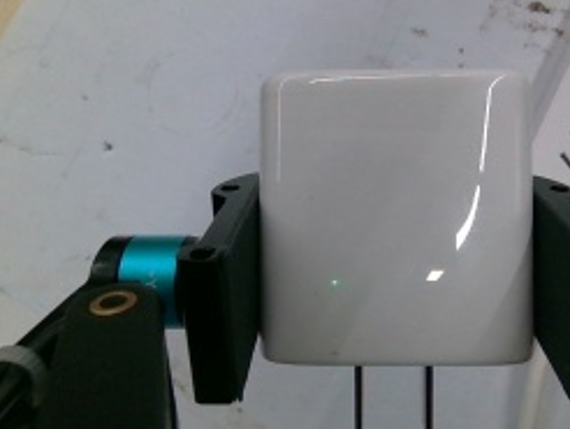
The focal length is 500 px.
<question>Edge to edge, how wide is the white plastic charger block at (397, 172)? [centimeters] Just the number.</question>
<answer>4.7</answer>
